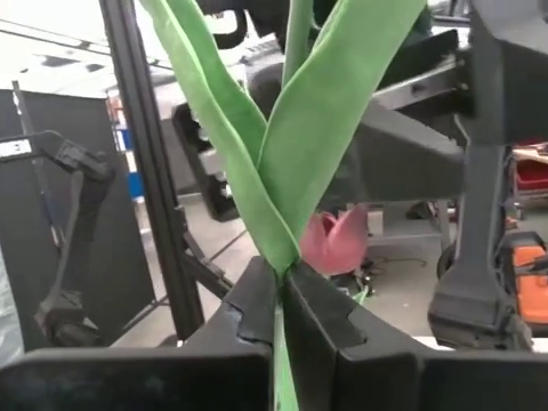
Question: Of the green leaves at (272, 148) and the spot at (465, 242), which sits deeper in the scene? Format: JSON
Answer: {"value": "spot at (465, 242)"}

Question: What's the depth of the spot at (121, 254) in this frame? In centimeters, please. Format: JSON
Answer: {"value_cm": 271.8}

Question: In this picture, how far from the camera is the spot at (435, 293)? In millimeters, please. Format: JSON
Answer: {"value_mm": 429}

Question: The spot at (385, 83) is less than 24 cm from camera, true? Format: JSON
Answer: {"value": true}

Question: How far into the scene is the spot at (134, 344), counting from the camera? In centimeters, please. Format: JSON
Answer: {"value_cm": 246.7}

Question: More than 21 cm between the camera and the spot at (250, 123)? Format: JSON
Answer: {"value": false}

